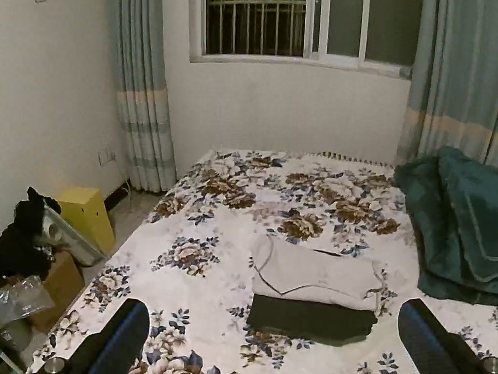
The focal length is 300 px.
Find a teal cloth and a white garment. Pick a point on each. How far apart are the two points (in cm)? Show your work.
Teal cloth: at (496, 239), depth ~ 69.0 cm
White garment: at (293, 272), depth ~ 69.6 cm
Gap across the image ~ 60.0 cm
Depth gap = 69.6 - 69.0 = 0.6 cm
Total distance = sqrt(gap across the image**2 + depth gap**2) = sqrt(60.0**2 + 0.6**2) = 60.0 cm
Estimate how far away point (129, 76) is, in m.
1.607
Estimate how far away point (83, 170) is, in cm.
162.4
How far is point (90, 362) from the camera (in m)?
0.078
